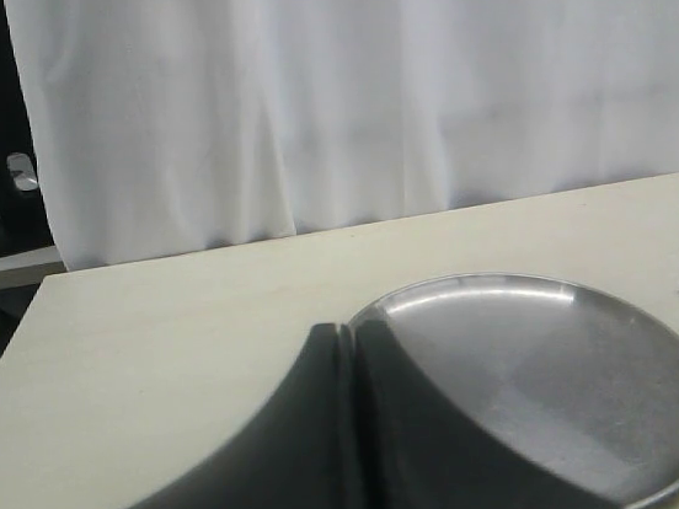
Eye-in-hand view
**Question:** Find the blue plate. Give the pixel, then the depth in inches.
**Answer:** not in view

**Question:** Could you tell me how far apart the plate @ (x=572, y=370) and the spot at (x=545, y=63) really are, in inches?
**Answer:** 14.8 in

